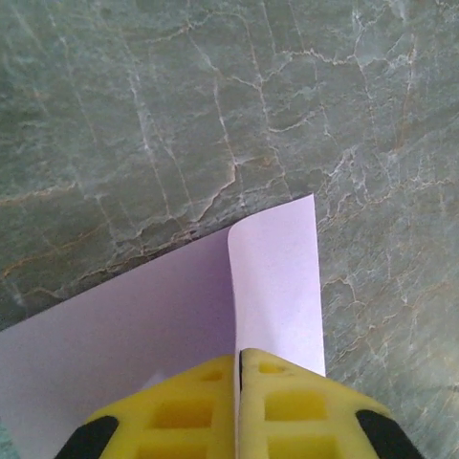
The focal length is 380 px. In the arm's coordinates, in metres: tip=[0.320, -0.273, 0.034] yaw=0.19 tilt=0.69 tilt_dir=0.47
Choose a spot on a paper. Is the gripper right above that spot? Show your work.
Paper: at (161, 319)
Going straight down, the gripper lands at: (204, 336)
Gap right in the image: about -0.013 m
Gap up in the image: about 0.009 m
Image right, in the arm's axes = (cos(yaw), sin(yaw)) = (cos(0.19), sin(0.19)) = (0.982, 0.189)
Image up, in the arm's axes = (-sin(yaw), cos(yaw)) = (-0.189, 0.982)
Move = gap right * image right + gap up * image up = -0.013 * (0.982, 0.189) + 0.009 * (-0.189, 0.982) = (-0.014, 0.006) m
Goal = tip + move = (0.320, -0.273) + (-0.014, 0.006) = (0.306, -0.267) m
Distance to move = sqrt((-0.014)^2 + 0.006^2) = 0.015 m
Lined up (within 0.02 m)? 0.015 < 0.02, so yes
